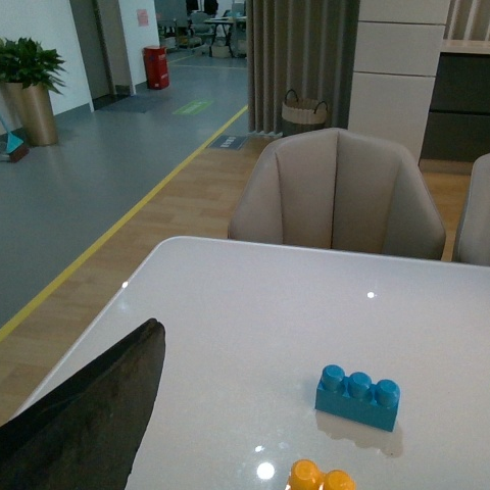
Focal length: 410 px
Query: Measured horizontally, which side edge of the photo is a shorter distance from the yellow block at column 321, row 476: left or right?
Result: right
Query: A graduated filter darkens the photo progressively toward its bottom edge. Which of the yellow block at column 321, row 476 or the blue brick at column 359, row 396 gets darkened more?
Result: the yellow block
Query: If every pixel's y were replaced by height minus y, which side would the yellow block at column 321, row 476 land on, right or left?
Result: right
